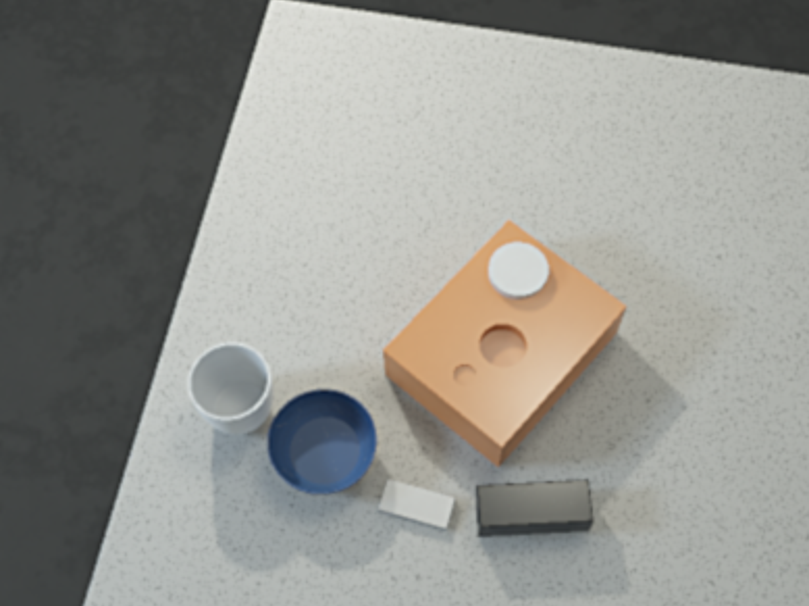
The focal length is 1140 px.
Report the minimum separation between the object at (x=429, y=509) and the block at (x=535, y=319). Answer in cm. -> 4.0cm.
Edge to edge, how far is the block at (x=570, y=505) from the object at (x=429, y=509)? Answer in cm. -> 1.4cm.
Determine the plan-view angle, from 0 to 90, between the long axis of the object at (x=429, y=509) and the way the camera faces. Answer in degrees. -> 71°.
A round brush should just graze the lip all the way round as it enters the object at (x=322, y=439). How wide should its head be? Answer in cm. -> 7.9cm.
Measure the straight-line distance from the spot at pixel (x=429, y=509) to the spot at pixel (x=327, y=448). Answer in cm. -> 9.0cm.
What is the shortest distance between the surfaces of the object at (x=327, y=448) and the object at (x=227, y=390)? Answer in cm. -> 0.6cm.
